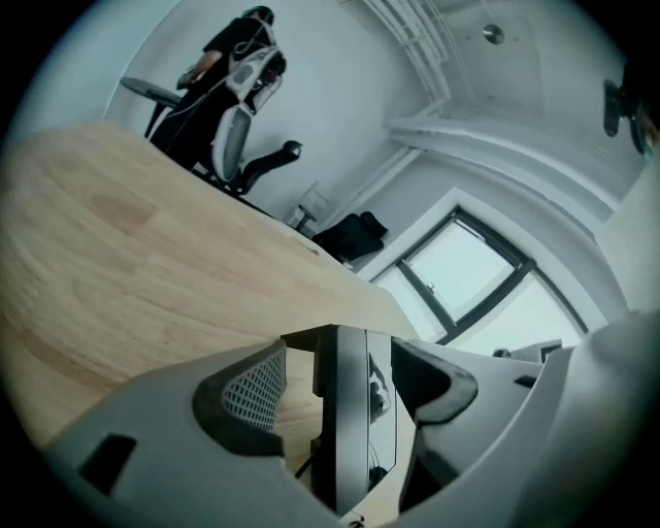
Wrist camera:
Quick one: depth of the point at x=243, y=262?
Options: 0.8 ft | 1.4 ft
0.8 ft
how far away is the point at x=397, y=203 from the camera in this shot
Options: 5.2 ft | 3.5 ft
5.2 ft
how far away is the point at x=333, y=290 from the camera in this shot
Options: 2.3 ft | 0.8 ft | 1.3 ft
1.3 ft
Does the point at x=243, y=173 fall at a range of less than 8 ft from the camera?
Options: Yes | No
Yes
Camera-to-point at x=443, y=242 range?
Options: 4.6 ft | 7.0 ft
4.6 ft
